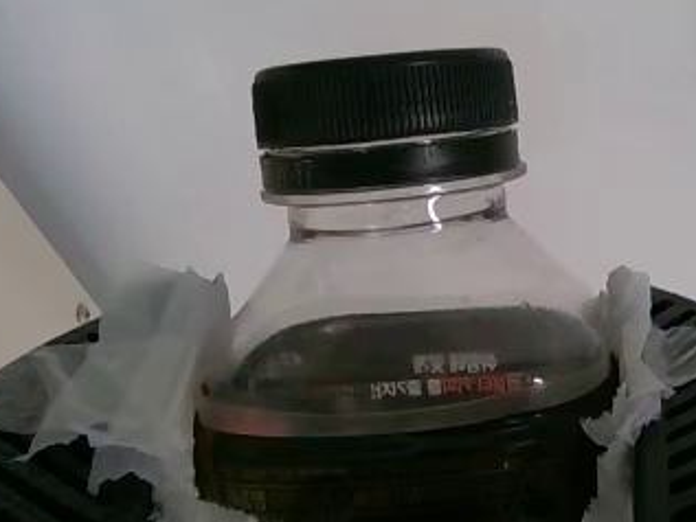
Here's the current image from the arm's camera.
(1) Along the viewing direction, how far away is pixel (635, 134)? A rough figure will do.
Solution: 0.55 m
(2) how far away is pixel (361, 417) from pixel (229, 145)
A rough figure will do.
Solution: 0.53 m
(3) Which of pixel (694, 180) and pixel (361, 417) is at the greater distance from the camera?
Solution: Pixel (694, 180)
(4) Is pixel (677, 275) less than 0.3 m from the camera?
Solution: No
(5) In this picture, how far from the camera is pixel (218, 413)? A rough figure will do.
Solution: 0.10 m
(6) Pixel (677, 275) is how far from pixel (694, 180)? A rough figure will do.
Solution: 0.09 m
